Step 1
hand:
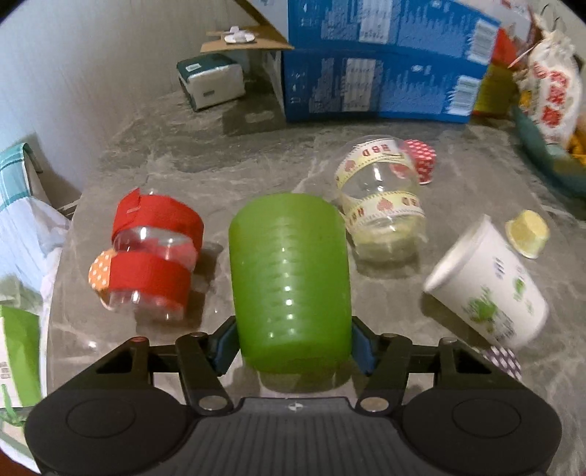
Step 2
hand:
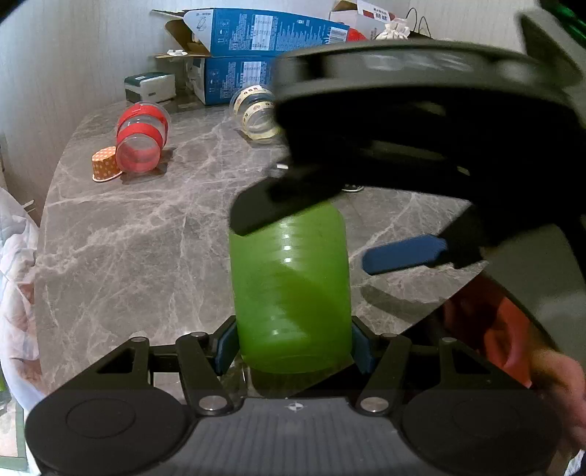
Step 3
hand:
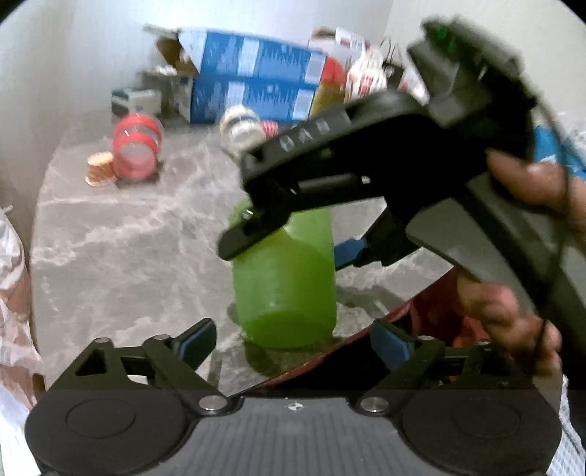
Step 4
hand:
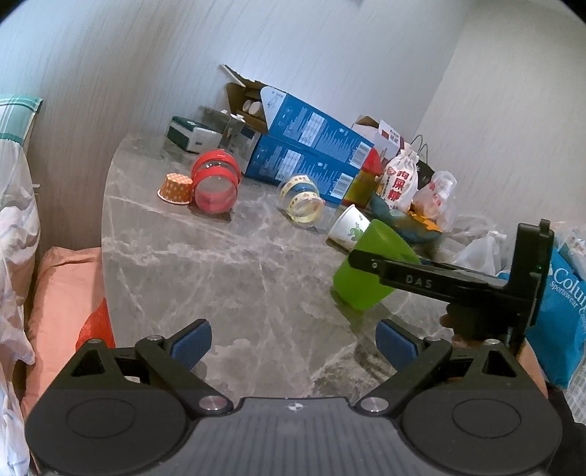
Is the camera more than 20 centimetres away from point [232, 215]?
Yes.
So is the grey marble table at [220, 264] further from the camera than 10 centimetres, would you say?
Yes.
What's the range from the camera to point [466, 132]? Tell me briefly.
Its depth is about 93.5 centimetres.
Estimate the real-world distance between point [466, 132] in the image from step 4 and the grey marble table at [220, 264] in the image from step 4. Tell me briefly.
About 122.0 centimetres apart.
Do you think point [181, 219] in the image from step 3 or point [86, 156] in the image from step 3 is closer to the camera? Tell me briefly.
Point [181, 219] in the image from step 3 is closer.
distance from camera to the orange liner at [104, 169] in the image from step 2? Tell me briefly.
It's about 25.2 centimetres away.
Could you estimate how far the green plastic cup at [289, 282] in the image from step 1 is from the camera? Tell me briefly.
Estimated at 12.1 centimetres.
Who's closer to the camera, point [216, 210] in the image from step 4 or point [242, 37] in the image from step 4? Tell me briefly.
Should be point [216, 210] in the image from step 4.
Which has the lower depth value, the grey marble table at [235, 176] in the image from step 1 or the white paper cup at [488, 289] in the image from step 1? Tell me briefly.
The white paper cup sits closer.
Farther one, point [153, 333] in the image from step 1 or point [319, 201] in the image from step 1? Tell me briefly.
Looks like point [153, 333] in the image from step 1.
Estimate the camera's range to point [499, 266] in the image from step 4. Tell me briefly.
Point [499, 266] in the image from step 4 sits about 67.8 centimetres away.
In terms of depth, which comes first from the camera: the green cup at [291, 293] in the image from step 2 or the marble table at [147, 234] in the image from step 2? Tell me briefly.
the green cup
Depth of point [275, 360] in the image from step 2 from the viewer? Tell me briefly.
It's about 11.9 centimetres away.
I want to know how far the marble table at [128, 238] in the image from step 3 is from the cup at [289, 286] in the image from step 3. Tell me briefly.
About 16.5 centimetres apart.
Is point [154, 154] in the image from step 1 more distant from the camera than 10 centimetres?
Yes.
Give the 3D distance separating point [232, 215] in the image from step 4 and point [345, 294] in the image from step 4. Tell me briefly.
They're about 19.0 centimetres apart.
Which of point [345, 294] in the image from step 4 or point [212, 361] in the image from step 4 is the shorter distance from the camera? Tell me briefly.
It's point [212, 361] in the image from step 4.
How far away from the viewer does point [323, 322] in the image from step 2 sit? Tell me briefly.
Point [323, 322] in the image from step 2 sits about 11.8 centimetres away.
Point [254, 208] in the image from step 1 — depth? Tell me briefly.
Close to 13.8 centimetres.
